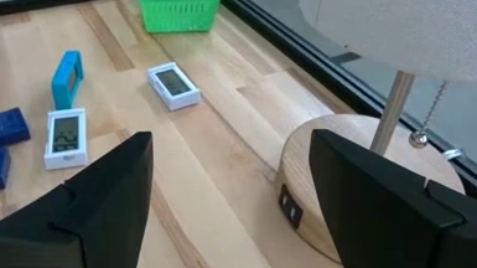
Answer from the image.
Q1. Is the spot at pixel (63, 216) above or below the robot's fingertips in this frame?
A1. Below

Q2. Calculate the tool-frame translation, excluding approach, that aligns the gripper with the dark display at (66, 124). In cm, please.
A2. Left 13.9 cm, down 11.1 cm

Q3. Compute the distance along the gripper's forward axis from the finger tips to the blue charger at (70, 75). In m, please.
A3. 0.295 m

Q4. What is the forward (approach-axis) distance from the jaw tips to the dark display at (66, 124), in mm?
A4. 243 mm

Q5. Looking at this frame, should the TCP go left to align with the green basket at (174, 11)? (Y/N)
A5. Y

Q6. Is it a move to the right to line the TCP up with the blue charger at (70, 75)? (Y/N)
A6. N

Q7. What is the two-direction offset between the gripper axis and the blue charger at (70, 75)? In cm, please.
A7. Left 14.8 cm, down 8.0 cm

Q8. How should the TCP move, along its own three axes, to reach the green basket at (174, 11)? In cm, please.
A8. Left 5.0 cm, down 4.1 cm, forward 43.6 cm

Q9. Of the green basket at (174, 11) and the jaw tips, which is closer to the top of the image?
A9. The green basket at (174, 11)

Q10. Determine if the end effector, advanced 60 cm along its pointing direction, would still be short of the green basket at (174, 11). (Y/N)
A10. N

